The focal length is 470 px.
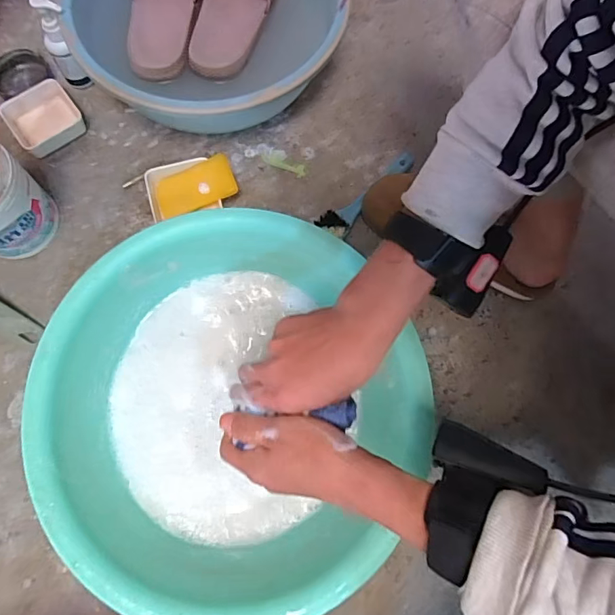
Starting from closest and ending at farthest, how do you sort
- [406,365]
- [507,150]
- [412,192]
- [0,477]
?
[507,150], [412,192], [406,365], [0,477]

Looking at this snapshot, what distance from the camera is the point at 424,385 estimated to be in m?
0.455

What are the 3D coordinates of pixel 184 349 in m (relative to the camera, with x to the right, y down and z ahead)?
(-0.145, 0.046, 0.542)

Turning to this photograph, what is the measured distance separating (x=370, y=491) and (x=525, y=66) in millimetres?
274

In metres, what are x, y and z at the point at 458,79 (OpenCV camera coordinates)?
(0.227, -0.345, 0.683)

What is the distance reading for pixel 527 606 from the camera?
260 millimetres

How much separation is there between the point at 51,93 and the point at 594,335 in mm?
804

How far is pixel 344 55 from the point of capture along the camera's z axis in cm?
67.3

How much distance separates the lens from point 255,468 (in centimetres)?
36.1

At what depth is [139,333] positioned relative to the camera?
21.33 inches

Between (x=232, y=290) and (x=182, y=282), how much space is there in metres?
0.060

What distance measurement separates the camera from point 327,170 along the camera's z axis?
635 mm

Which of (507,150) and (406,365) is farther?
(406,365)

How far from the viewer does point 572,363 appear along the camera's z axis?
616mm

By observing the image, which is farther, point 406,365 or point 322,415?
point 406,365

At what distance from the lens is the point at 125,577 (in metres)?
0.413

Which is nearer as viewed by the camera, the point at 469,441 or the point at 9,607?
the point at 469,441

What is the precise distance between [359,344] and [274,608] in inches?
9.56

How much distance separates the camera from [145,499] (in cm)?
49.9

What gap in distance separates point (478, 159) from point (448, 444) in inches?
7.56

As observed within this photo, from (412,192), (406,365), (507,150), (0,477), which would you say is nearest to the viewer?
(507,150)

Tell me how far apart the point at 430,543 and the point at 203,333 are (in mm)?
333

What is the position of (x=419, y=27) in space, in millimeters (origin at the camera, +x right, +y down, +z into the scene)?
(176, -442, 699)
